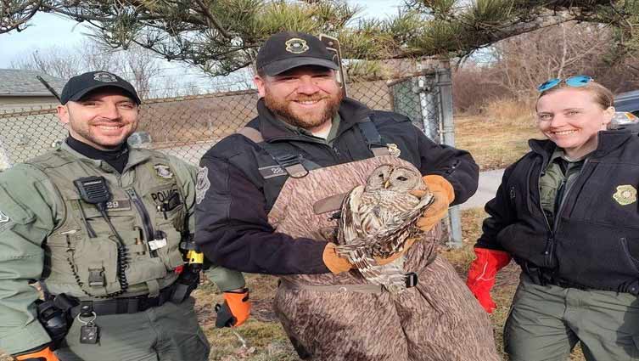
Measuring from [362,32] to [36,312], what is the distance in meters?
2.87

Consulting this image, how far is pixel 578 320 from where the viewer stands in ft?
7.31

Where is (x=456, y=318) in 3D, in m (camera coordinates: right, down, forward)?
(0.63, 0.64, 1.94)

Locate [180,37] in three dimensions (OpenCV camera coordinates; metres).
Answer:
(-1.06, -1.09, 3.22)

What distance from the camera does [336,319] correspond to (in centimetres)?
185

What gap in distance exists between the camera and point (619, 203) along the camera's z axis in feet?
6.88

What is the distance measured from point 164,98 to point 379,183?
3.01 meters

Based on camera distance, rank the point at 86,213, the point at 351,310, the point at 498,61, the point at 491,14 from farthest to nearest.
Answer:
the point at 498,61
the point at 491,14
the point at 86,213
the point at 351,310

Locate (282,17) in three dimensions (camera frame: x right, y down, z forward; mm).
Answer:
(-261, -1141, 2949)

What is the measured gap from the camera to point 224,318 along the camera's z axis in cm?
256

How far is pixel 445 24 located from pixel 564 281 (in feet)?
6.83

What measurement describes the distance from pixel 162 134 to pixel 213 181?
8217 millimetres

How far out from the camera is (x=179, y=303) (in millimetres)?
2516

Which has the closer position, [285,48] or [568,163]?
[285,48]

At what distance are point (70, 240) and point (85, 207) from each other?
18cm

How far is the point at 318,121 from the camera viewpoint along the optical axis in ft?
6.51

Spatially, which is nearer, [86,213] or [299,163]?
[299,163]

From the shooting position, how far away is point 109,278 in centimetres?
216

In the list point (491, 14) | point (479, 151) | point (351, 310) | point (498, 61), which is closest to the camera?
point (351, 310)

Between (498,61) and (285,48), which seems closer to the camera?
(285,48)

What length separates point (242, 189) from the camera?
1828 mm

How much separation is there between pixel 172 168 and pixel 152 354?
1.07m

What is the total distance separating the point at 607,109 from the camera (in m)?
2.32
